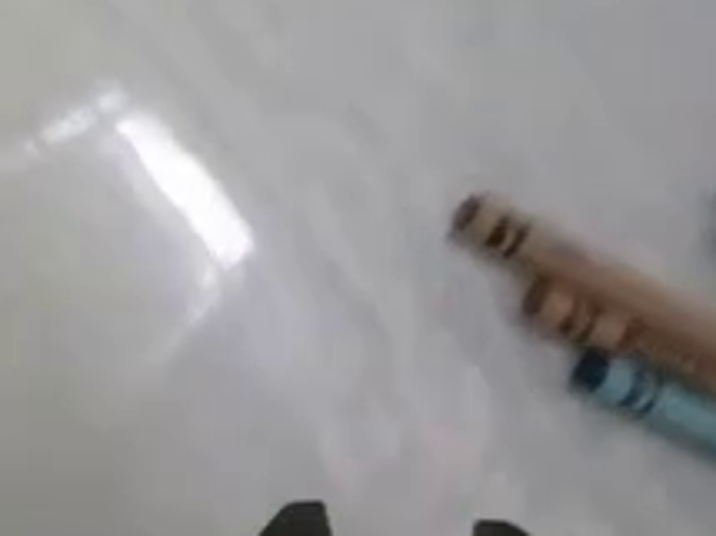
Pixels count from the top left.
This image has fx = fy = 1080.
Say how far the surface at (118, 327) is from the surface at (148, 481). Answer in metres. Number only.
Answer: 0.029
Tell me the distance from the viewpoint to the surface at (391, 208). Answer in metres. Number only.
Answer: 0.220
Please estimate how far the surface at (507, 234) lies from the surface at (344, 118). Answer in metres. Number only.
Answer: 0.040
Estimate the camera's range to the surface at (344, 118). Answer in metres. Number only.
Answer: 0.222
Looking at this photo, is the surface at (148, 481) farther from the camera than the surface at (557, 347)? Write 1 for yes and 0 for no.
Answer: 0
Range to the surface at (168, 11) (metres)? Number only.
Answer: 0.217
Depth of the surface at (507, 234) from the viewer (metres)? Number only.
Answer: 0.219
Would you say the surface at (118, 327) lies more than 0.37 metres from where the camera is? Write 1 for yes and 0 for no.
Answer: 0
